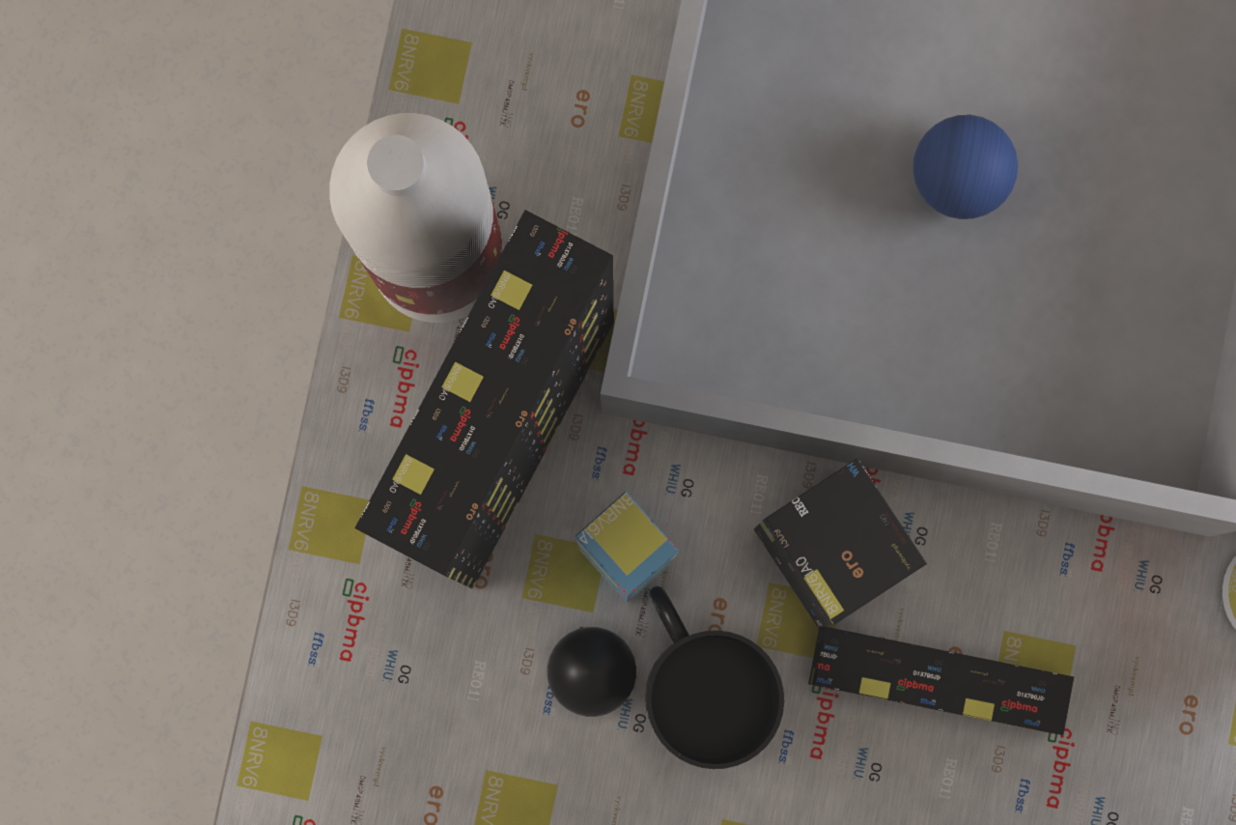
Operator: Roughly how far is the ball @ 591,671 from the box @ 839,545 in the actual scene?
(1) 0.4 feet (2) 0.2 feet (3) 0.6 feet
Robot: 3
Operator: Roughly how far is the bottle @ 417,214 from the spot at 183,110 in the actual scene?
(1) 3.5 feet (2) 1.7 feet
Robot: 1
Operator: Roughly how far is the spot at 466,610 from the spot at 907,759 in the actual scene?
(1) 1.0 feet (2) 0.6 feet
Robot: 1
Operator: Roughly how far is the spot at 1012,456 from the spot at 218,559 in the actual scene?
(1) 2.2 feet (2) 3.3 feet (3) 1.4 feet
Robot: 2
